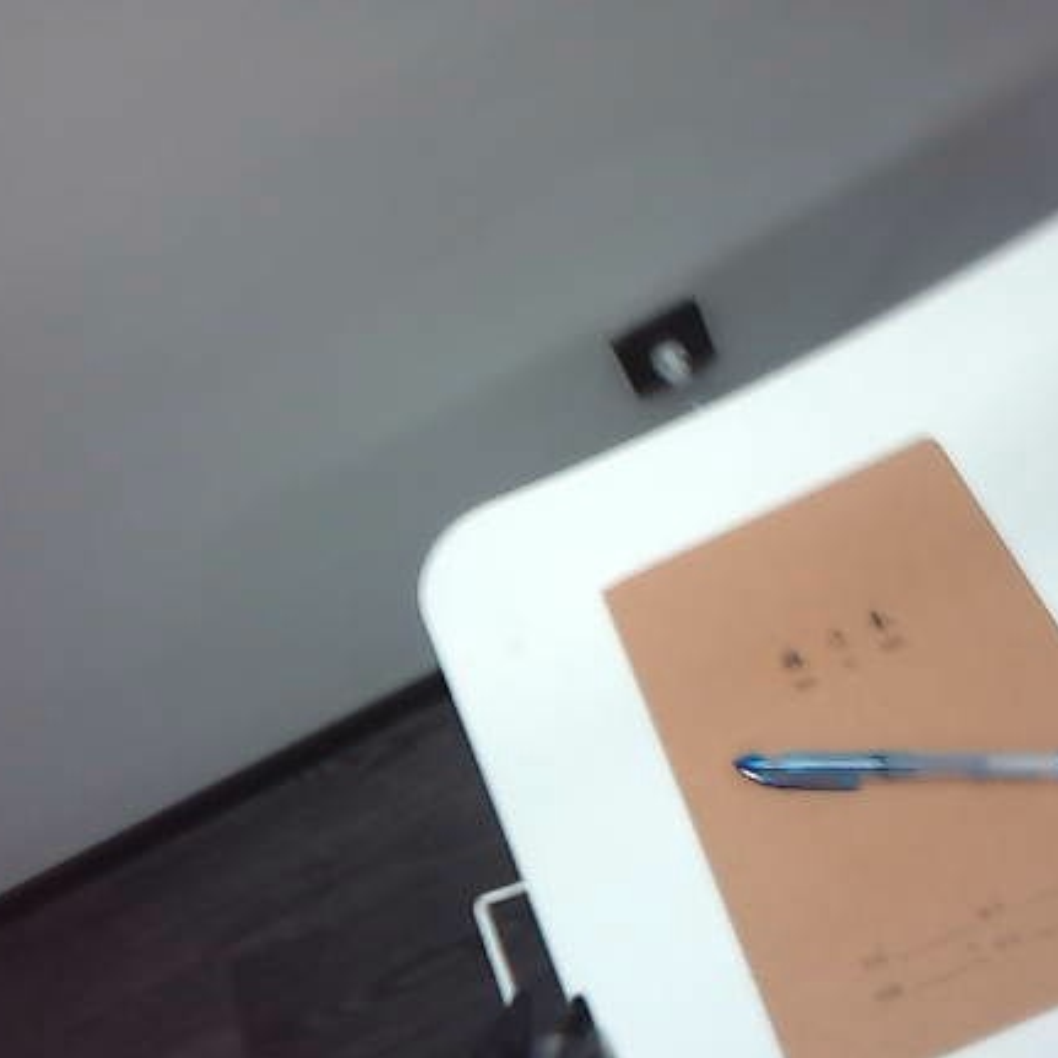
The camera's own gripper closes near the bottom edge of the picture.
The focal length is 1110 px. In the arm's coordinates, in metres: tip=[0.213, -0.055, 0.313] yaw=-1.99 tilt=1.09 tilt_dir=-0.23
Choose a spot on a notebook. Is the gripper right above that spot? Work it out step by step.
Notebook: pixel (833, 862)
Going straight down, the gripper lands: below the image
Gap right in the image ≈ -0.039 m
Gap up in the image ≈ 0.130 m
Image right, in the arm's axes = (cos(yaw), sin(yaw)) = (cos(-1.99), sin(-1.99)) = (-0.407, -0.913)
Image up, in the arm's axes = (-sin(yaw), cos(yaw)) = (0.913, -0.407)
Move = gap right × image right + gap up × image up = -0.039 × (-0.407, -0.913) + 0.130 × (0.913, -0.407) = (0.135, -0.017) m
Goal = tip + move = (0.213, -0.055) + (0.135, -0.017) = (0.348, -0.072) m
Distance to move = √(0.135² + (-0.017)²) = 0.136 m
Lined up (within 0.02 m)? 0.136 ≥ 0.02, so no
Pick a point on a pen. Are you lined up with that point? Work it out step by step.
Pen: pixel (921, 767)
Going straight down, the gripper lands: below the image
Gap right in the image ≈ 0.001 m
Gap up in the image ≈ 0.166 m
Image right, in the arm's axes = (cos(yaw), sin(yaw)) = (cos(-1.99), sin(-1.99)) = (-0.407, -0.913)
Image up, in the arm's axes = (-sin(yaw), cos(yaw)) = (0.913, -0.407)
Move = gap right × image right + gap up × image up = 0.001 × (-0.407, -0.913) + 0.166 × (0.913, -0.407) = (0.151, -0.068) m
Goal = tip + move = (0.213, -0.055) + (0.151, -0.068) = (0.364, -0.123) m
Distance to move = √(0.151² + (-0.068)²) = 0.166 m
Lined up (within 0.02 m)? 0.166 ≥ 0.02, so no
